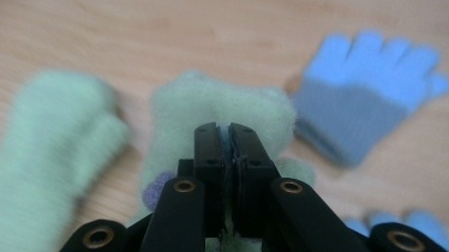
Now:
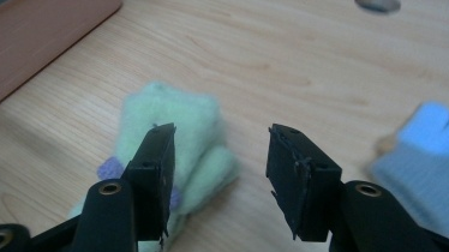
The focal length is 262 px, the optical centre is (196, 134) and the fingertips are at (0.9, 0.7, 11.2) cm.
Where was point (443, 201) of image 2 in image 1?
[346, 130]
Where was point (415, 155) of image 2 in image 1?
[321, 90]
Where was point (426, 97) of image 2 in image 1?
[329, 30]
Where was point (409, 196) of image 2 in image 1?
[315, 132]
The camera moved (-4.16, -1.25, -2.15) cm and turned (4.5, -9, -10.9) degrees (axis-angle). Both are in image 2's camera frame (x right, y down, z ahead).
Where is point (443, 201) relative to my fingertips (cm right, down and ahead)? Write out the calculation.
In image 1: (346, 130)
Lens distortion: small
Without the rotation = (346, 130) rotated by (-4.5, 9, 10.9) degrees = (403, 187)
Shift in x = 403 - 443 = -40 px
Pixels from centre = 403 - 196 = 207 px
Depth = (focal length * move right - pixels from centre * move ahead) / shift = (262 * (-4.16) - 207 * (-2.15)) / (-40) = (-1089.92 - (-445.05)) / (-40) = -644.87 / (-40) = 16.1 cm
Right of the camera = (x - centre x) * depth / focal length = (443 - 196) * 16.1 / 262 = 15.2 cm
Down from the camera = (y - centre y) * depth / focal length = (201 - 134) * 16.1 / 262 = 4.1 cm
From the fingertips = (right, down, depth) - fingertips = (15.2, 4.1, 16.1) - (0.9, 0.7, 11.2) = (14.3, 3.4, 4.9) cm
If I closed now, would that point be between the fingertips? no
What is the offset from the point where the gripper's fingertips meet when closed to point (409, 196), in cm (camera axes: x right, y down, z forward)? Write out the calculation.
In image 1: (315, 132)
Lens distortion: small
Without the rotation = (315, 132) rotated by (-4.5, 9, 10.9) degrees = (366, 182)
Shift in x = 366 - 409 = -43 px
Pixels from centre = 366 - 196 = 170 px
Depth = (focal length * move right - pixels from centre * move ahead) / shift = (262 * (-4.16) - 170 * (-2.15)) / (-43) = (-1089.92 - (-365.5)) / (-43) = -724.42 / (-43) = 16.8 cm
Right of the camera ~ 13.9 cm
Down from the camera ~ 4.0 cm
From the fingertips = (right, down, depth) - fingertips = (13.9, 4.0, 16.8) - (0.9, 0.7, 11.2) = (13.0, 3.3, 5.6) cm
If I closed now, would that point be between the fingertips? no
